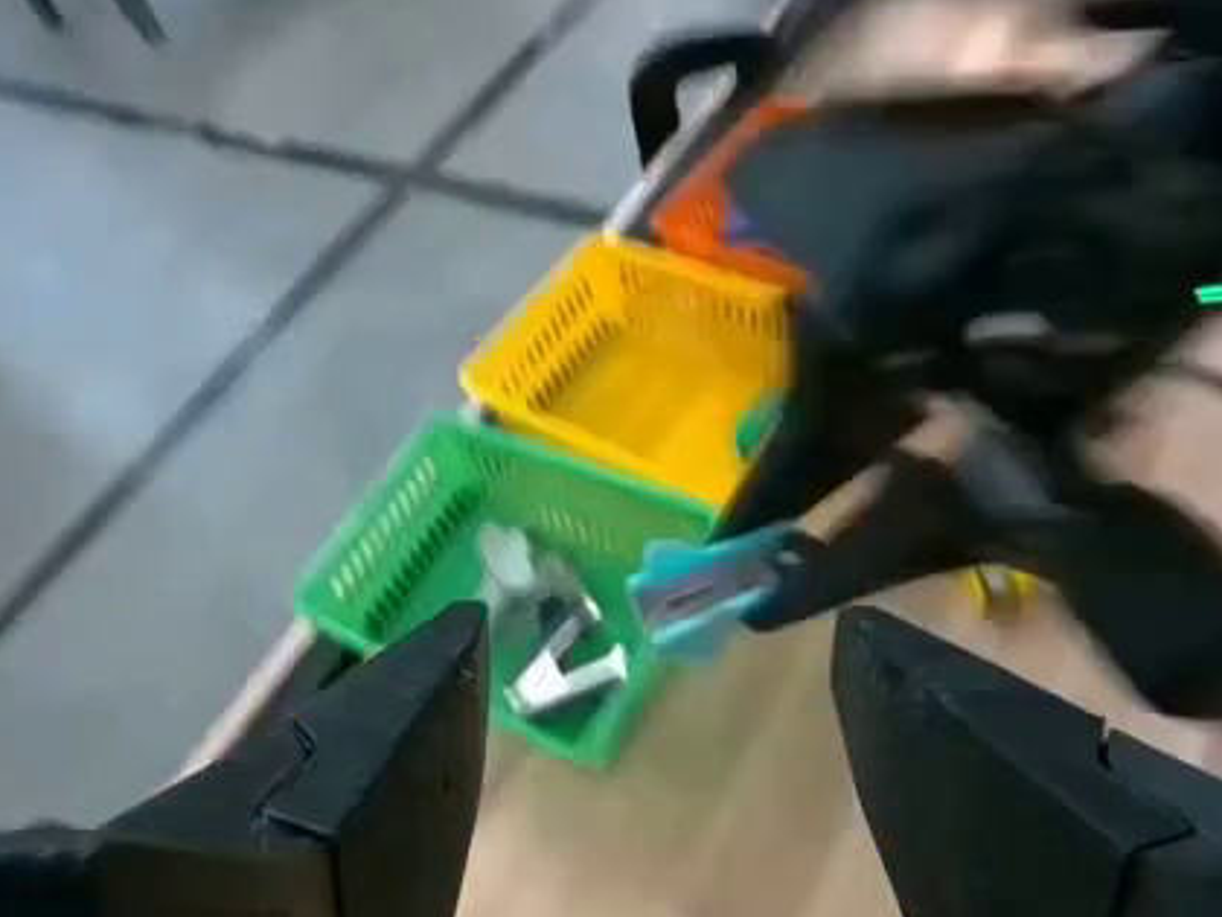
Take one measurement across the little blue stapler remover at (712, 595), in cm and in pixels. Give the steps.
Real span ≈ 3.9 cm
Edges: (635, 607), (773, 587)
Apparent span = √((773 − 635)² + (607 − 587)²) = 139 px
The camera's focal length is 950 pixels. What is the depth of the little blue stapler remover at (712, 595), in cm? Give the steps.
Distance = focal length × real span / apparent span = 950 × 3.9 / 139 = 26.7 cm
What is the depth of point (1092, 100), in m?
0.20
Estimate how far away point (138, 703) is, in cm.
151.5
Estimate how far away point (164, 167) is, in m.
2.50
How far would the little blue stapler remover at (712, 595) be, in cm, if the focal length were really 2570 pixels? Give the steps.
Distance = focal length × real span / apparent span = 2570 × 3.9 / 139 = 72.1 cm
